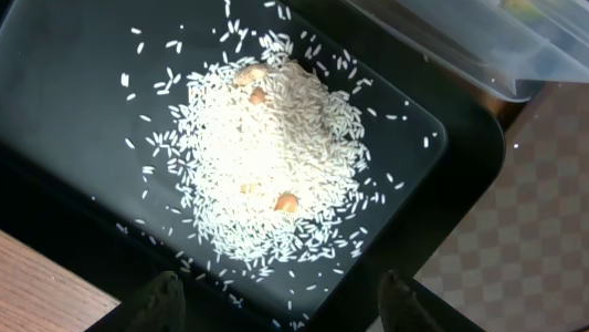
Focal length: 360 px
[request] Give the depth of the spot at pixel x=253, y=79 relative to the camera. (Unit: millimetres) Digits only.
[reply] 197
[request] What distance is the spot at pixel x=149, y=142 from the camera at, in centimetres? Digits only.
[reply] 20.6
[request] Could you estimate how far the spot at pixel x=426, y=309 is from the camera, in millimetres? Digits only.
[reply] 72
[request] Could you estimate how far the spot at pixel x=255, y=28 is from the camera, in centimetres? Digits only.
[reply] 19.6
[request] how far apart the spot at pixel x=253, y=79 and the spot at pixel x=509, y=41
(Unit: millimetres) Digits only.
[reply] 123
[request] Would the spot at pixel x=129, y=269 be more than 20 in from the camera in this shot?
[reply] no
